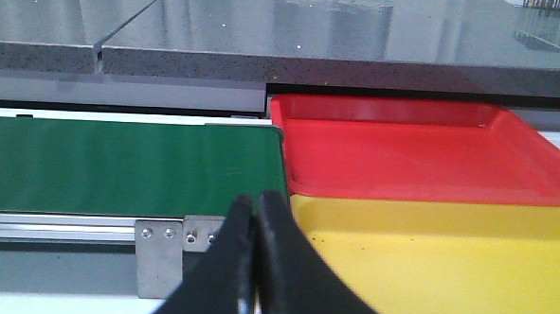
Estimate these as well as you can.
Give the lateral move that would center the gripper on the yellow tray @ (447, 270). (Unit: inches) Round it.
To be in line with the yellow tray @ (447, 270), the fingertips should slide 6 in to the right.
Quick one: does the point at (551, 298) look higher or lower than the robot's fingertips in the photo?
In the photo, the point at (551, 298) appears lower than the robot's fingertips.
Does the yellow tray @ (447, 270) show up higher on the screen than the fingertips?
No.
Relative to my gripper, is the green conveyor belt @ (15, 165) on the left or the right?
Horizontally, the green conveyor belt @ (15, 165) is offset from the gripper to the left.
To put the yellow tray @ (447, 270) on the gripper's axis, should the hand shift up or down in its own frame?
In the gripper frame, pointing straight at the yellow tray @ (447, 270) requires the gripper to move down.
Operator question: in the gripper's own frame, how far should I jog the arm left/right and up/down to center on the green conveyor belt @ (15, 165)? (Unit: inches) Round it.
To line the gripper up with the green conveyor belt @ (15, 165) in its own frame, it should move 8 in to the left and 4 in down.
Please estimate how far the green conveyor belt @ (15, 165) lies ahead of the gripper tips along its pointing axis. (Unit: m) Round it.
Along the gripper's pointing direction, the green conveyor belt @ (15, 165) lies ahead of the fingertips by 0.24 m.
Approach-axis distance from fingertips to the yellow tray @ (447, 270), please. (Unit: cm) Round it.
Along where the gripper points, the separation between its tips and the yellow tray @ (447, 270) is 21 cm.
